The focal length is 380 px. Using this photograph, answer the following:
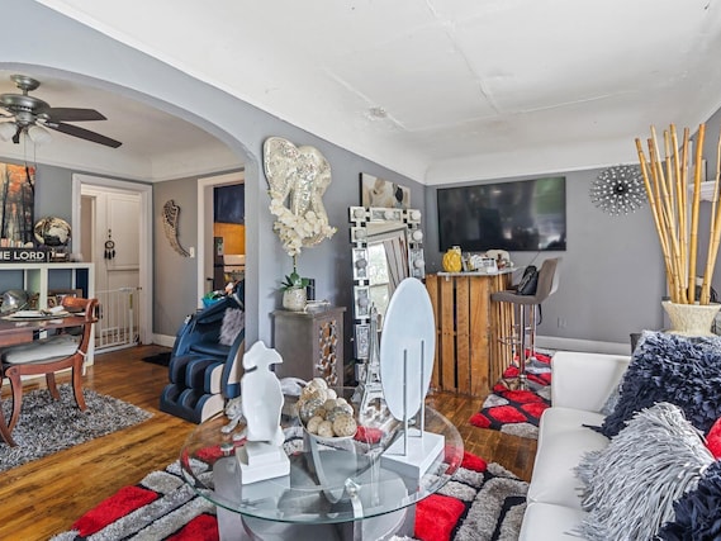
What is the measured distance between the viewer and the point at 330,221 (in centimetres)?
349

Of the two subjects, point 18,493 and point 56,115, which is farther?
point 56,115

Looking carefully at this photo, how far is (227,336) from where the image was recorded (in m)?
3.23

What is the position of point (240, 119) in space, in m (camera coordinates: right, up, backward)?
(-0.80, 1.00, -2.51)

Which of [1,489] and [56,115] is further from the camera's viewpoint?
[56,115]

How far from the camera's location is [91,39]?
1.72 m

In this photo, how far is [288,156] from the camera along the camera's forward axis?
2.83 metres

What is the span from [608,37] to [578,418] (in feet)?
7.30

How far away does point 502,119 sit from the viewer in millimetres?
3733

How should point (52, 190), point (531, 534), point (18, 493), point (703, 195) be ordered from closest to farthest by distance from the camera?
1. point (531, 534)
2. point (18, 493)
3. point (703, 195)
4. point (52, 190)

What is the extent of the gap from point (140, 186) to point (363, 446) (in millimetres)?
4813

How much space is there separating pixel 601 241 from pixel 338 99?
3538 mm

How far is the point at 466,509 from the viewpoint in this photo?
1756mm

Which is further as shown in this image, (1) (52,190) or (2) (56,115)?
(1) (52,190)

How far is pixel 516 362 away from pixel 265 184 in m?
3.21

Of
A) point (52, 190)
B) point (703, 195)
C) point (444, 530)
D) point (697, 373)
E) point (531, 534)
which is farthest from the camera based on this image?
point (52, 190)

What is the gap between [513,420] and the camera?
2.76 meters

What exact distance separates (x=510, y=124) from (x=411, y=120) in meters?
1.03

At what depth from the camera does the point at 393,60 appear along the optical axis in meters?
2.56

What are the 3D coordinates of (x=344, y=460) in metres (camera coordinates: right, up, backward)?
(-0.06, -0.70, -1.40)

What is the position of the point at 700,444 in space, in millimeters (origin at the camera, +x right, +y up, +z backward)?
(832, -426, -946)

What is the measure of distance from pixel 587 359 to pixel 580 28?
189cm

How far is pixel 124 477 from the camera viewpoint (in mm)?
2066
